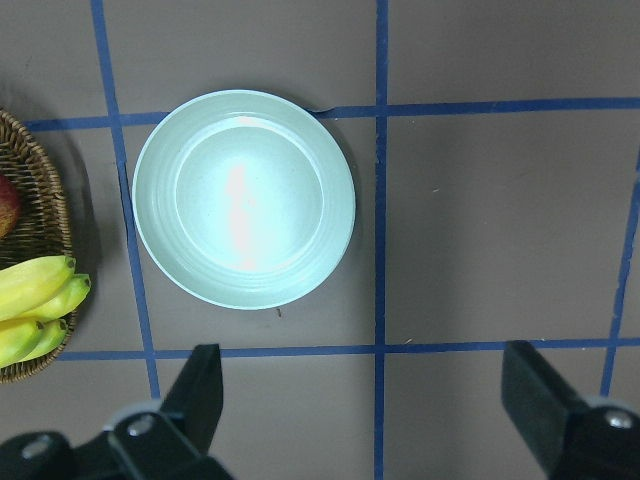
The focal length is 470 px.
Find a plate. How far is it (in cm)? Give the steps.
Location: (243, 194)
Opposite edges: (132, 199), (354, 199)
Apparent span = 354 - 132 = 222 px
Real span ≈ 19.6 cm
Distance from the camera = focal length · real span / apparent span = 470 · 19.6 / 222 = 41.5 cm
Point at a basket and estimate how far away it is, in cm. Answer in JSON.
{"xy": [41, 234], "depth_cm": 43.5}
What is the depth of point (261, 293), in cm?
44.4
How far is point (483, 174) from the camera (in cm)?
42.8
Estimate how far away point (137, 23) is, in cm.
39.3
